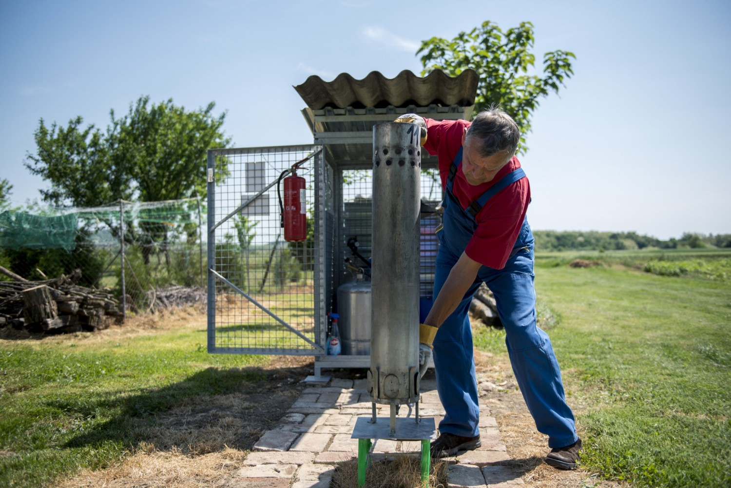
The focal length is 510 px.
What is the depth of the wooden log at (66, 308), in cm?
780.1
